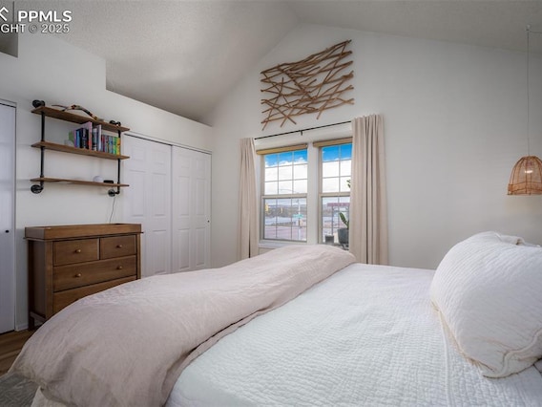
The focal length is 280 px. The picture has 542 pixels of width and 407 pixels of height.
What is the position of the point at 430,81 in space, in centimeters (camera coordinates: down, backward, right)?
(-124, -291, 162)

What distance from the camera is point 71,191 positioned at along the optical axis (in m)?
2.75

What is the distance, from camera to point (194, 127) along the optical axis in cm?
414

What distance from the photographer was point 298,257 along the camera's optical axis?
1754mm

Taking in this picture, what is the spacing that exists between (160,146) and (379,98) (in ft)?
9.11

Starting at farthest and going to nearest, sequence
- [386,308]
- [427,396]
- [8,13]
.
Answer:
[8,13], [386,308], [427,396]

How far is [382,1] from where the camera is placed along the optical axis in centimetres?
267

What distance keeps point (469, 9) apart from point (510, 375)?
8.80ft

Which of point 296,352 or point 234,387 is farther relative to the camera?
point 296,352

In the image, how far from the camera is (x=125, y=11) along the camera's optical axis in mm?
2682

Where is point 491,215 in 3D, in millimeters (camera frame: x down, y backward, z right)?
(108, -2612, 1990)

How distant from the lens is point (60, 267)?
2.23 metres

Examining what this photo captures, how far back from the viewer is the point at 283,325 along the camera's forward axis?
0.96 meters

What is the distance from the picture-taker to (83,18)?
2559 millimetres

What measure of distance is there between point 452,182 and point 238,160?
2718 mm

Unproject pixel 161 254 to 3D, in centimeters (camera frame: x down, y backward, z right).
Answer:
(69, -365, -147)

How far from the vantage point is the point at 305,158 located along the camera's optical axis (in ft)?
12.8

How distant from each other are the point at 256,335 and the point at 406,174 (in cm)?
271

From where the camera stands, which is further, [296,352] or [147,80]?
[147,80]

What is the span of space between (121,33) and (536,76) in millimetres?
3894

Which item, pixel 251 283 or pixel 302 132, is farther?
pixel 302 132

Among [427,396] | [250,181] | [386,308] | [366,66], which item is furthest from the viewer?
[250,181]

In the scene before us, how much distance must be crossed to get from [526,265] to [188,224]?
3.81m
